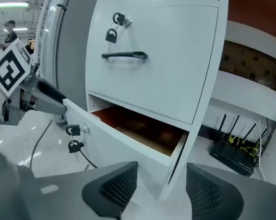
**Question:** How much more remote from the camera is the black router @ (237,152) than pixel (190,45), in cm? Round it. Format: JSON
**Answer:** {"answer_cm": 21}

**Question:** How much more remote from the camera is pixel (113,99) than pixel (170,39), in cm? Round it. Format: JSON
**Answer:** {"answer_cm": 10}

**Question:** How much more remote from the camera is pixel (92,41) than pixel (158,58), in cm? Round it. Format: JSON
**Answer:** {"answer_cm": 10}

